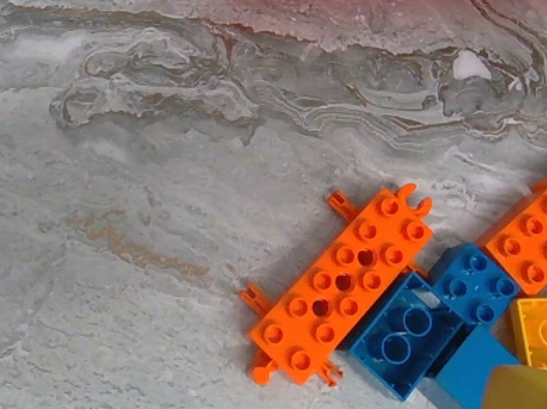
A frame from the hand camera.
- Scanning the photo from its left edge to its right, does the centre come after or before the blue block at <473, 285>?
- Before.
- After a vertical cut through the gripper's center, which piece, right or left, should I keep to get rid of the blue block at <473, 285>?
- Left.
